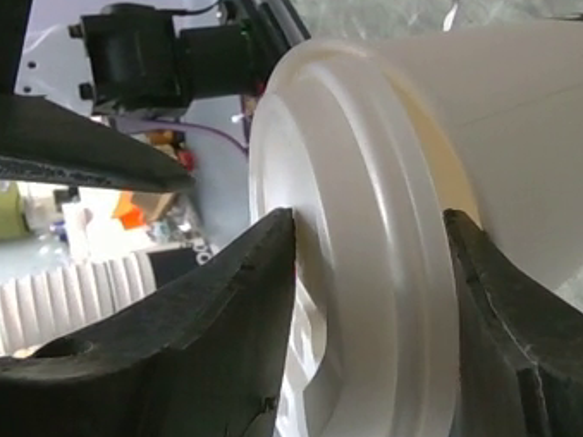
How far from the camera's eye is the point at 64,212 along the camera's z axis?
10.038 ft

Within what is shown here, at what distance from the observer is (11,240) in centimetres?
323.3

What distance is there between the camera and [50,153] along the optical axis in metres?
0.169

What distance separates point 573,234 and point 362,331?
0.209 feet

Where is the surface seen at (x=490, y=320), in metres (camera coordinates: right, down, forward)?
(0.025, 0.013, 0.084)

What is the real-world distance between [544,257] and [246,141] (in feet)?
1.867

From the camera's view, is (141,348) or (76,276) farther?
(76,276)

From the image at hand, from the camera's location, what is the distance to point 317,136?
0.133 m

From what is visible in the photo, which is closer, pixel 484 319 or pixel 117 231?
pixel 484 319

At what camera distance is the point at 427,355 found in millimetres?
117

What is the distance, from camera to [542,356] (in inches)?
2.73

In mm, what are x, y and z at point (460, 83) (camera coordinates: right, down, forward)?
(36, -29, 141)

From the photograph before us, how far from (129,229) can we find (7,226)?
81.8 centimetres

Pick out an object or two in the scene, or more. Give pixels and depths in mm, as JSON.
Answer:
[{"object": "cup wall", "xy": [552, 143], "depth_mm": 145}]

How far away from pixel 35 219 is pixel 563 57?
3.261m

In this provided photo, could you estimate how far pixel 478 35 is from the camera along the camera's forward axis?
162mm

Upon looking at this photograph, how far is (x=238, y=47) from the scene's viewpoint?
1.890 feet

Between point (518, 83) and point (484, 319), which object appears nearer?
point (484, 319)
